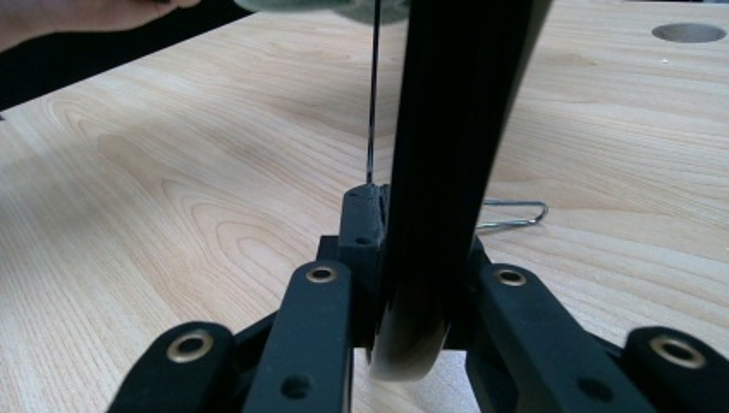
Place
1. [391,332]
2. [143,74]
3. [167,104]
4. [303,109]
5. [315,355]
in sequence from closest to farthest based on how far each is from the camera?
[315,355], [391,332], [303,109], [167,104], [143,74]

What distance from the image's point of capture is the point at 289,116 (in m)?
0.303

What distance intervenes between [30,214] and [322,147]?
202 mm

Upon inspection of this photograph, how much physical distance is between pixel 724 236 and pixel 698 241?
1.1cm

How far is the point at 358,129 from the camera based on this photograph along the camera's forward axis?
0.890 feet

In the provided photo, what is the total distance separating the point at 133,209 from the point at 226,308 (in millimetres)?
118

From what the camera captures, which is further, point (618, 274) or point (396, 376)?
point (618, 274)

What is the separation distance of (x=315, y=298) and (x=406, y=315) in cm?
1.8

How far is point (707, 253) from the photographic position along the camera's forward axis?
0.154 meters

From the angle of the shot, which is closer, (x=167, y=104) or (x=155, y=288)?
(x=155, y=288)

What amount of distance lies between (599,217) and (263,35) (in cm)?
46.1

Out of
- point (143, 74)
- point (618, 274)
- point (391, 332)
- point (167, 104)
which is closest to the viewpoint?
point (391, 332)

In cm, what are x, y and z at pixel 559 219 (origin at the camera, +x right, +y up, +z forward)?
(9.4, -0.6, 18.0)

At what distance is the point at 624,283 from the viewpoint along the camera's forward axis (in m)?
0.150

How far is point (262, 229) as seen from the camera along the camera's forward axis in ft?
0.671

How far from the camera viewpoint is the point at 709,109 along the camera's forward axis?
230 mm

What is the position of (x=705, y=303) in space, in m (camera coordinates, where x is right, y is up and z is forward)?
(0.128, -0.036, 0.139)

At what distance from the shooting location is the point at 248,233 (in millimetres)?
205

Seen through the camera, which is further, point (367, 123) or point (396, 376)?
point (367, 123)

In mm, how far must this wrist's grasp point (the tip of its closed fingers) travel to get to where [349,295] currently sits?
47

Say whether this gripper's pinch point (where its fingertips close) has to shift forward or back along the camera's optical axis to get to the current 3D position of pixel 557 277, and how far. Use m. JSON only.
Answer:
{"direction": "forward", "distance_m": 0.043}

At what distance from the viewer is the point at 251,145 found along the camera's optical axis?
0.907 ft

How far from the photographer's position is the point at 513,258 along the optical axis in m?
0.166

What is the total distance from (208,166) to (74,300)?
0.114m

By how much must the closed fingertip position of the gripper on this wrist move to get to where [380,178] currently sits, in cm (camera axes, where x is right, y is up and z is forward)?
(0.1, 2.3, 11.4)

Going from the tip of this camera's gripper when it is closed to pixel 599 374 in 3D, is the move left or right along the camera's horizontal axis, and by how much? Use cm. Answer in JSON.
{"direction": "right", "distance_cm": 2.3}

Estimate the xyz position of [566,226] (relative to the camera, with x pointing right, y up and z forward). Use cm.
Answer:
(9.6, -1.0, 17.6)
